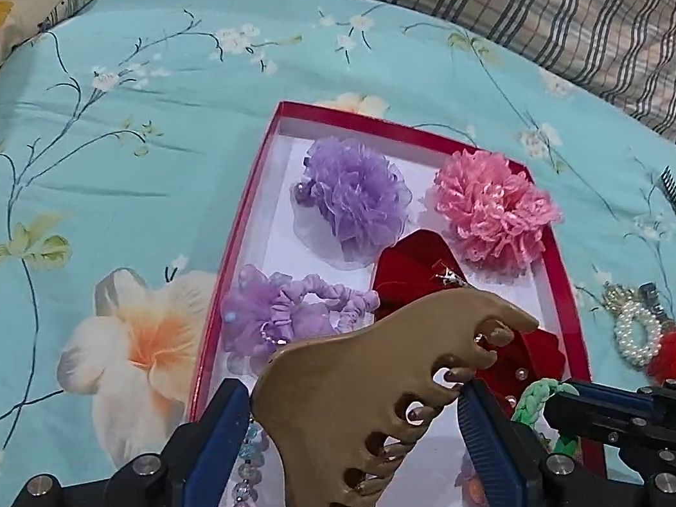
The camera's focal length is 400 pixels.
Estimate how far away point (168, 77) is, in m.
0.280
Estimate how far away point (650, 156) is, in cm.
42.9
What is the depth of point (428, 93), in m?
0.348
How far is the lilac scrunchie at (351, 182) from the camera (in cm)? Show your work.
Real span ≈ 8.1 cm
Opposite edges: (312, 145), (395, 242)
Apparent span = √((395 − 312)² + (242 − 145)²) = 128 px
Depth = focal length × real span ÷ apparent span = 400 × 8.1 ÷ 128 = 25.3 cm
